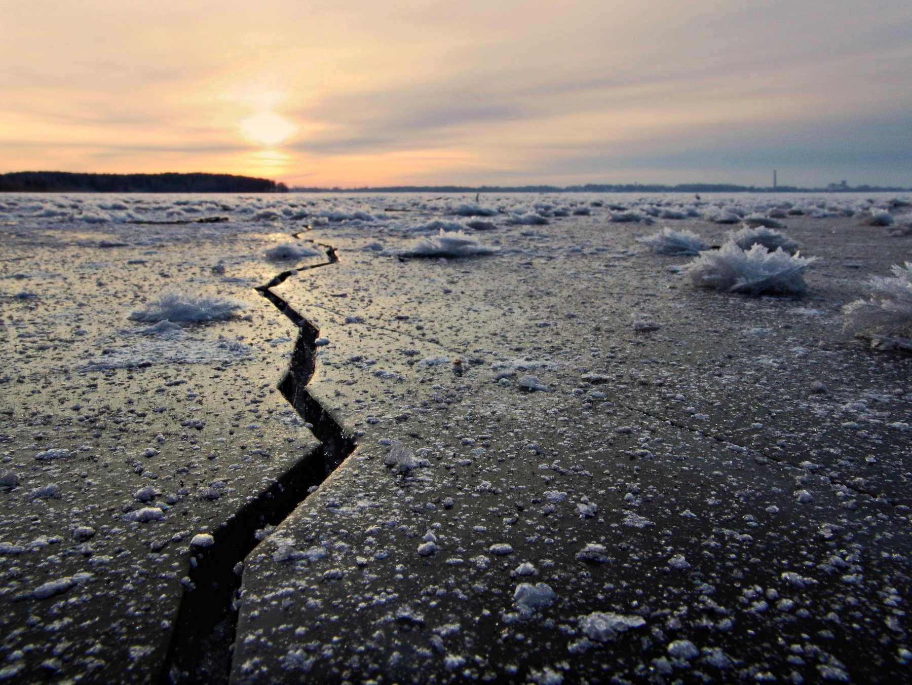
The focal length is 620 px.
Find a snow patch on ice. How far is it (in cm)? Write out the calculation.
Location: (187, 308)
Edge pixels: (130, 312), (242, 305)
Size in pixels = sqrt((242 - 130)^2 + (312 - 305)^2) = 112 px
Real size ≈ 8.9 cm
Depth = focal length * real size / size in pixels = 620 * 8.9 / 112 = 49.3 cm
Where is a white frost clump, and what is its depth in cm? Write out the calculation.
Location: (750, 270)
Edge pixels: (687, 268), (812, 262)
Size in pixels = sqrt((812 - 687)^2 + (268 - 262)^2) = 125 px
Real size ≈ 12.1 cm
Depth = focal length * real size / size in pixels = 620 * 12.1 / 125 = 60.0 cm
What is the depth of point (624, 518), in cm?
25.6
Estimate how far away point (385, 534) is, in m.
0.25
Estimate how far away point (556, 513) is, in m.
0.26
